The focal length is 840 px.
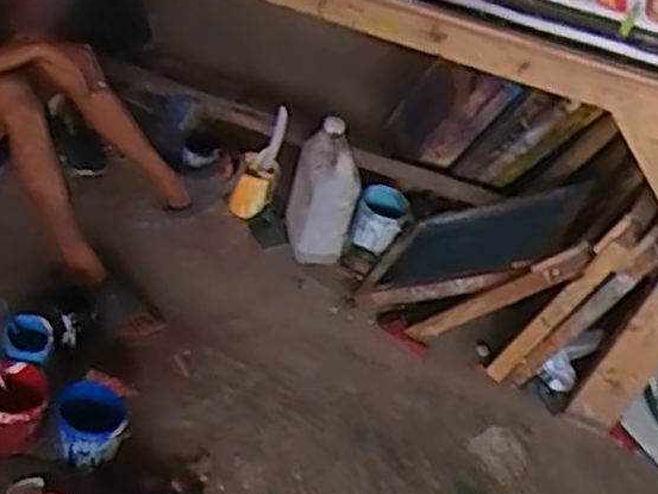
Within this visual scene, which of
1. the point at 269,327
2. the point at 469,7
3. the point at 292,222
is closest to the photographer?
the point at 469,7

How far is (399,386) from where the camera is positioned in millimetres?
1823

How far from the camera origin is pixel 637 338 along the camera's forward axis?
1.66 m

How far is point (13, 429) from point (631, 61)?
46.67 inches

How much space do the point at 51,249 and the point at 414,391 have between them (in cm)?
82.6

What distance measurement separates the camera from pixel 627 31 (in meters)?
1.37

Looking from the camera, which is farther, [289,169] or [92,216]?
[289,169]

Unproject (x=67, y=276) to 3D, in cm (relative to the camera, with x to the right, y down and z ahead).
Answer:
(-51.5, 5.8, 160.7)

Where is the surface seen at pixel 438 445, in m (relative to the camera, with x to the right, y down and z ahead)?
(0.220, 0.405, 1.728)

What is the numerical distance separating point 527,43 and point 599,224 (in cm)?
51.6

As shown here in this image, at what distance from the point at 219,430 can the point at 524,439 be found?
0.63m

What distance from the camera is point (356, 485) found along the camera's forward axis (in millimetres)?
1622

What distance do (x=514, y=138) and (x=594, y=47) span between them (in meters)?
0.78

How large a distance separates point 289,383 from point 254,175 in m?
0.57

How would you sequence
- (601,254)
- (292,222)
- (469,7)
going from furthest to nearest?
(292,222)
(601,254)
(469,7)

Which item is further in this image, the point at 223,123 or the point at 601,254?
the point at 223,123

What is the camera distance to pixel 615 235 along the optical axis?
159.1 centimetres

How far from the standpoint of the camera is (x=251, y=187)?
2.07m

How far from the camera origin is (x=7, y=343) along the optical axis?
151.4 centimetres

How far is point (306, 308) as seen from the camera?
1.92 m

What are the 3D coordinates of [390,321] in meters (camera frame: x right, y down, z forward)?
(0.136, 0.169, 1.909)

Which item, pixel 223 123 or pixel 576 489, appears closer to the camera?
pixel 576 489

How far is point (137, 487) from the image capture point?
144.3 centimetres
